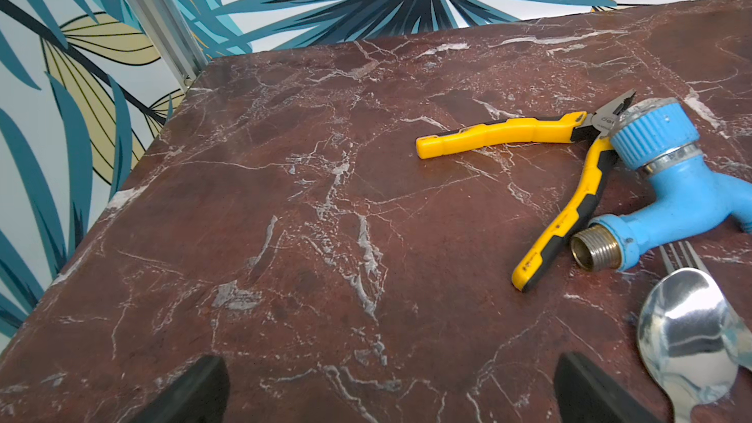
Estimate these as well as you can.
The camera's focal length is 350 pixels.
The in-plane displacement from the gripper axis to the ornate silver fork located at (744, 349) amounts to 158 millimeters right and 47 millimeters down.
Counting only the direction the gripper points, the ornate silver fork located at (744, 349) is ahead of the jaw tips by 41 millimeters.
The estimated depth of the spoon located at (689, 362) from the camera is 150 millimeters.
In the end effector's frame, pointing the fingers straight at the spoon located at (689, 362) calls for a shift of 131 millimeters right and 49 millimeters down.
